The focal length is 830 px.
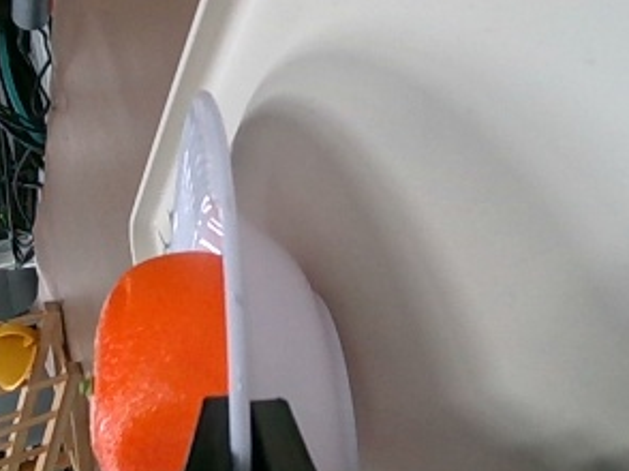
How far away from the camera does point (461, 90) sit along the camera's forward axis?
0.528 ft

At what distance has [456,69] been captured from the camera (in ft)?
0.527

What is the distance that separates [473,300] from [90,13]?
1.261ft

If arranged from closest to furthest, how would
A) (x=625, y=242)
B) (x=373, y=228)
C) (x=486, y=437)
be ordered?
(x=625, y=242) → (x=486, y=437) → (x=373, y=228)

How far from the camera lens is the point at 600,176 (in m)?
0.133

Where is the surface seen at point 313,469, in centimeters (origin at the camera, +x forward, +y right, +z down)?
(13.7, 0.0, 3.7)

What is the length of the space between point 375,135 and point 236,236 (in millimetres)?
45

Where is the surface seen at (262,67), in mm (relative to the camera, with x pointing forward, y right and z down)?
(250, -16, -51)

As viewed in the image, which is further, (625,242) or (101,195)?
(101,195)

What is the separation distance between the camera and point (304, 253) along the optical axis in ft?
0.828

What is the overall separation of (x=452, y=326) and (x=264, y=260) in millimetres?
51

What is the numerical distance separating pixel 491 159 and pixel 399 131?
3.3 cm

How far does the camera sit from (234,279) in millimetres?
168

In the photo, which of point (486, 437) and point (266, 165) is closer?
point (486, 437)

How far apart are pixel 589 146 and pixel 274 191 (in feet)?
0.464

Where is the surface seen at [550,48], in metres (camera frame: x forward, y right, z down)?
(0.135, 0.039, -0.031)

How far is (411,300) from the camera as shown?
0.200 metres

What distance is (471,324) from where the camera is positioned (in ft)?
0.585

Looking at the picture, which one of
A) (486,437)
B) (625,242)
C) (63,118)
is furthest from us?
(63,118)

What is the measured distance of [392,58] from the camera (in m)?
0.182

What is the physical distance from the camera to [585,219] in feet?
0.455

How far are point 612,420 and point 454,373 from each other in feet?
0.159

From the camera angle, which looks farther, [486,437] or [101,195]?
[101,195]
